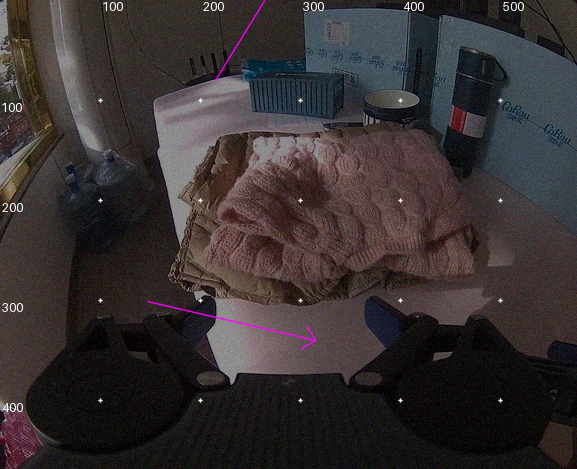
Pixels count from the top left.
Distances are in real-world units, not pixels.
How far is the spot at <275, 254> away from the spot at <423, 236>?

~4.7 inches

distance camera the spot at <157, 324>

~3.3 inches

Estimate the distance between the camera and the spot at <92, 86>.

~41.2 inches

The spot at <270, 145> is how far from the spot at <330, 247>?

~5.9 inches

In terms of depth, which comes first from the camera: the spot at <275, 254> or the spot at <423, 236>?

The spot at <423, 236>

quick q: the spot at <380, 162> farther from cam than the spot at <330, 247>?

Yes

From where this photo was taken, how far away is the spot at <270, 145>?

~11.4 inches

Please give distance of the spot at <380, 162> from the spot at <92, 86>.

~63.9 inches

